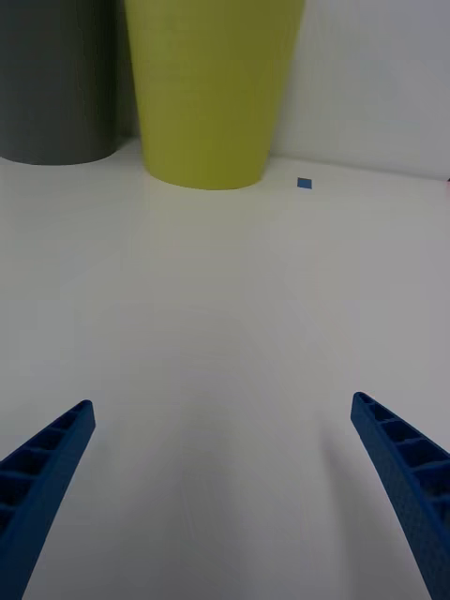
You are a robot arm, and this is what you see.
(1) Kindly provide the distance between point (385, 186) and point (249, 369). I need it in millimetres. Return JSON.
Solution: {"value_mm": 422}
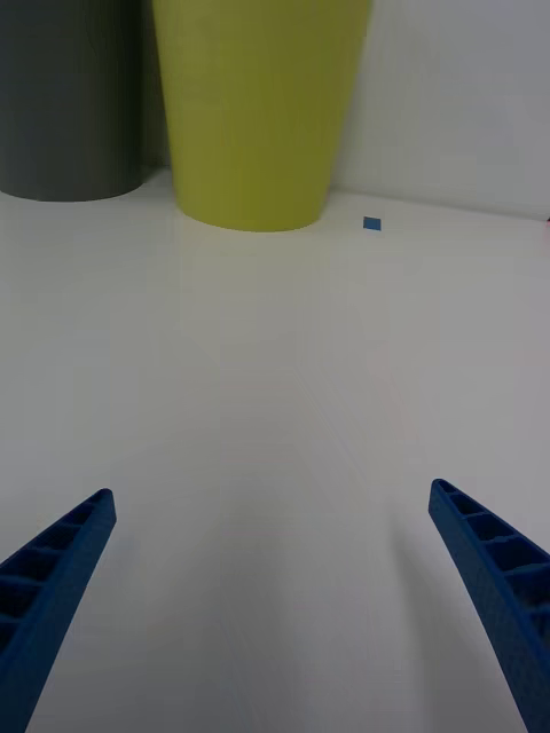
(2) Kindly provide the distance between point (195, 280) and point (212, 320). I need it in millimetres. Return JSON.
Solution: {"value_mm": 59}
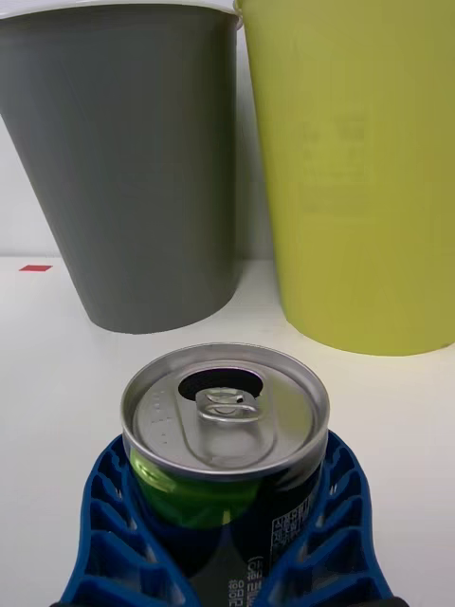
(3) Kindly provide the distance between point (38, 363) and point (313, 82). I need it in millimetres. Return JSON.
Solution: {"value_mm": 282}
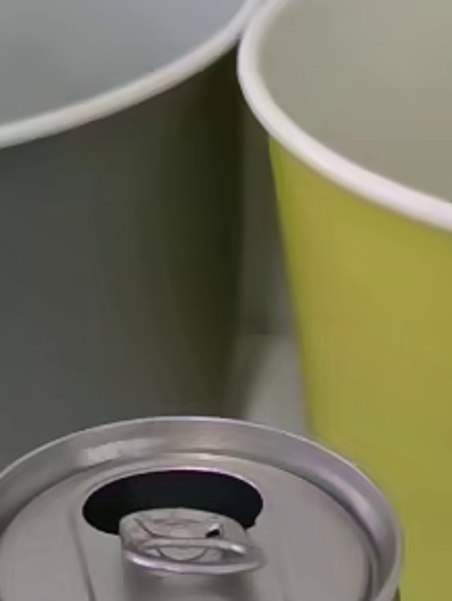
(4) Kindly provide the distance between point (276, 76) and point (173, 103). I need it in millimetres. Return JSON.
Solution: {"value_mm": 35}
